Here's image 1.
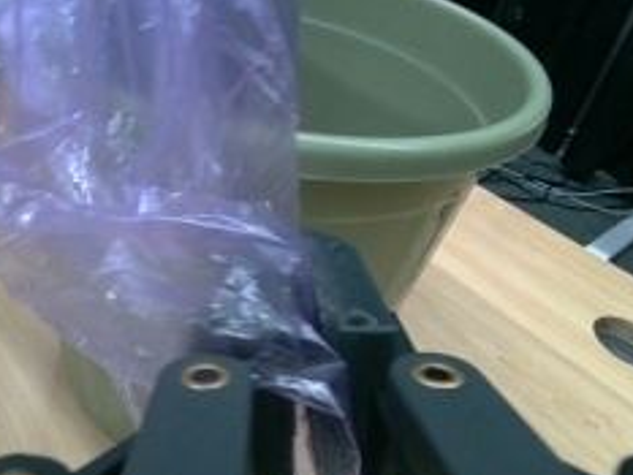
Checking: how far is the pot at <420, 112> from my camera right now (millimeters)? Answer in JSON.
{"value_mm": 305}

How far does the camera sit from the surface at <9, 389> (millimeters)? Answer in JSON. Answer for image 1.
{"value_mm": 289}

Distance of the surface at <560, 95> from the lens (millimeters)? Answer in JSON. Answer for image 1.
{"value_mm": 2182}

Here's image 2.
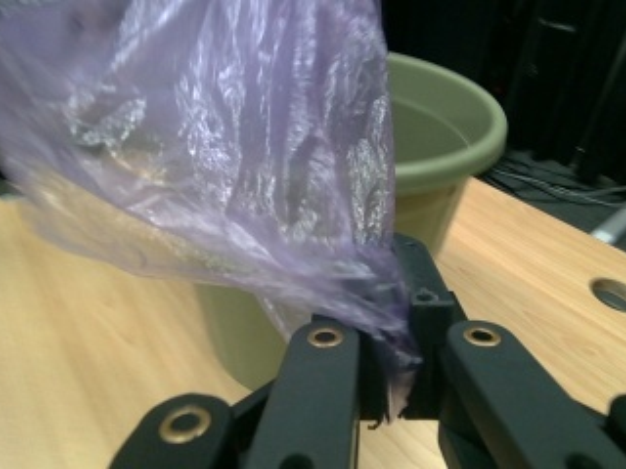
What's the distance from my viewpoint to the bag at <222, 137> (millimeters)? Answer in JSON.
{"value_mm": 101}

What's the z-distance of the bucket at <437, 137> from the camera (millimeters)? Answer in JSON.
{"value_mm": 317}

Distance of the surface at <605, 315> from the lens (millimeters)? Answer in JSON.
{"value_mm": 382}

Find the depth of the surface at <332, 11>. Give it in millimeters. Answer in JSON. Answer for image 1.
{"value_mm": 318}

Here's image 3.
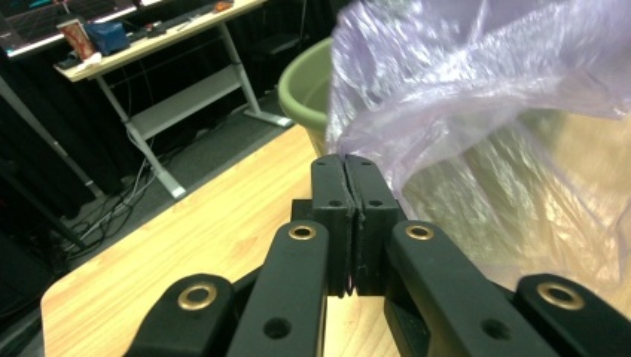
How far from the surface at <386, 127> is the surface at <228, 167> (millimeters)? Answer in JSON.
{"value_mm": 1809}

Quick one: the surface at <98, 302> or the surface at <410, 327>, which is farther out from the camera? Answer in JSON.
{"value": "surface at <98, 302>"}

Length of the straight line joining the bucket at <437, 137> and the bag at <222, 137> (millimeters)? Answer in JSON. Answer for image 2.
{"value_mm": 250}

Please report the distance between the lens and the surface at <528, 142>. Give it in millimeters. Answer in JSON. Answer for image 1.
{"value_mm": 192}

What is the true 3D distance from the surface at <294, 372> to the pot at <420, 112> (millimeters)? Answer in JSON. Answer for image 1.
{"value_mm": 245}

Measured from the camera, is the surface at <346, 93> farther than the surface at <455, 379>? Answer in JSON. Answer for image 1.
{"value": true}

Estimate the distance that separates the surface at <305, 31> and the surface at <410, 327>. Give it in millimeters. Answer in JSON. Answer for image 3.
{"value_mm": 2145}

